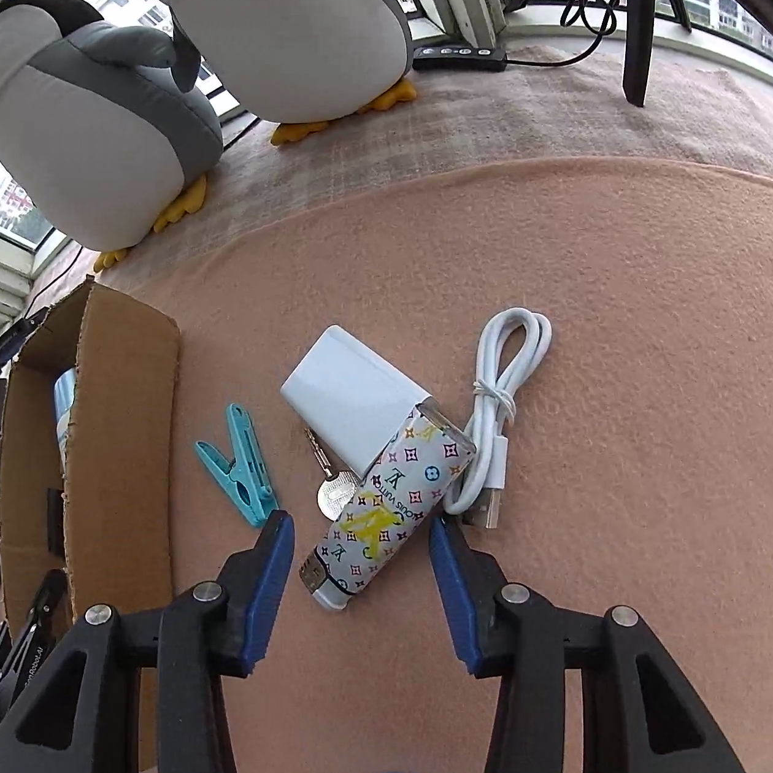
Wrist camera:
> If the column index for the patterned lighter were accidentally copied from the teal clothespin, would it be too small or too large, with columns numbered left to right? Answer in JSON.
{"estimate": "too small"}
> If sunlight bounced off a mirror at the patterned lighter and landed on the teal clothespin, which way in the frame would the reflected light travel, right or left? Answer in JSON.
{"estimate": "left"}
